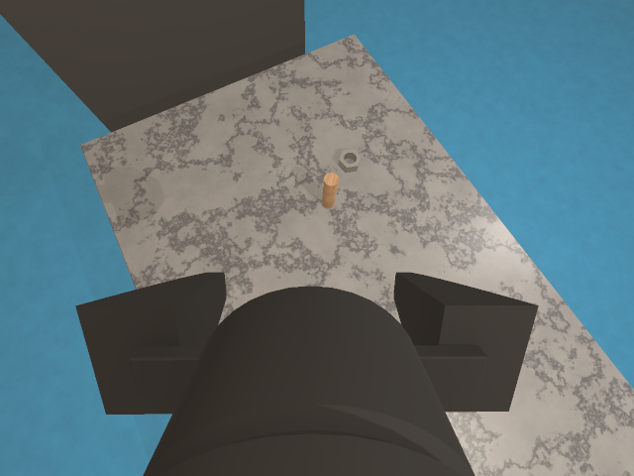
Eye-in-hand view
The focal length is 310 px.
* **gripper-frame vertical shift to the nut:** 25 mm up.
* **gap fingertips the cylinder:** 296 mm.
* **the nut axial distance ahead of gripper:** 394 mm.
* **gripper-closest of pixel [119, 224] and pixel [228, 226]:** Pixel [228, 226].
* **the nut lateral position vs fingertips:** 67 mm to the right.
